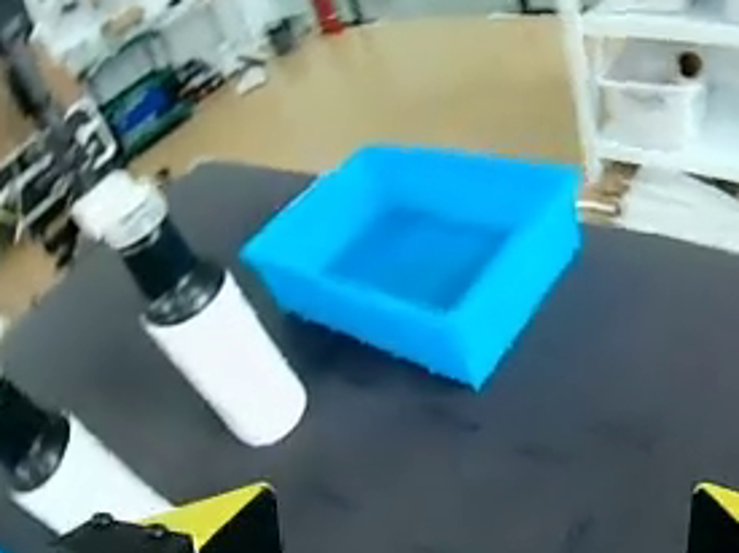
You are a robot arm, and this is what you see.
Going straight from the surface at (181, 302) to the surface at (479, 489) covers 0.21 m.
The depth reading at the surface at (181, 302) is 0.32 m.
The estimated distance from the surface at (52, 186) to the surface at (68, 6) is 1.59 m.
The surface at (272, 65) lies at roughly 4.19 m from the camera.
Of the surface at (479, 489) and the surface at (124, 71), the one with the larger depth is the surface at (124, 71).
